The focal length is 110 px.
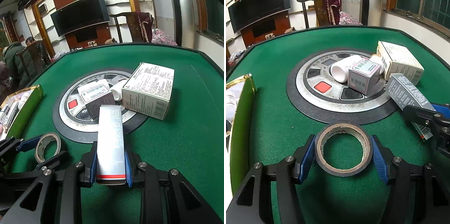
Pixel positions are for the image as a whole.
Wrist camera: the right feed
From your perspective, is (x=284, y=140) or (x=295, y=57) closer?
(x=284, y=140)

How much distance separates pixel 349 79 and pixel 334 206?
16.4 centimetres

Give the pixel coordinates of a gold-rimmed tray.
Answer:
[242, 119]

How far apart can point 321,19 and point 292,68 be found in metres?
1.088

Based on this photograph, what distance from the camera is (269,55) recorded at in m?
0.294

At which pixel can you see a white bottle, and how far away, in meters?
(342, 69), 0.158 meters

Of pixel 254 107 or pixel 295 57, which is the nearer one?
pixel 254 107

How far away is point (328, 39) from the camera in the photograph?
12.93 inches

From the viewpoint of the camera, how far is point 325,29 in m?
0.440

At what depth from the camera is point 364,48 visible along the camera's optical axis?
0.275 m

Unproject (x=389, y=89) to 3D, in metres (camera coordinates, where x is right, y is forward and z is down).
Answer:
(0.071, 0.144, -0.031)

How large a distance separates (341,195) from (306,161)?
5.5cm

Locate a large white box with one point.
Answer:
(401, 61)

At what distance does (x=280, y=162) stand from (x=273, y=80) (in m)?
0.194

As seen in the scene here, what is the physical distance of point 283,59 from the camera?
25.8 centimetres

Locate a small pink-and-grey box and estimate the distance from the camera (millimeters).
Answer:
[362,76], 145 millimeters

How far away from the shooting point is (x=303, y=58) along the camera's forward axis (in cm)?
25.0

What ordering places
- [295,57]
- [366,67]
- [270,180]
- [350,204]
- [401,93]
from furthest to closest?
[295,57], [366,67], [401,93], [350,204], [270,180]

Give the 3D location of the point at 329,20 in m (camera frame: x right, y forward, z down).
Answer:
(-0.109, 0.927, -0.977)

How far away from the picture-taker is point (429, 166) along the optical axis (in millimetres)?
58

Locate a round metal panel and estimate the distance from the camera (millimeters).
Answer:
(314,98), 167 millimeters

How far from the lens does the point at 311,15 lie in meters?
1.425
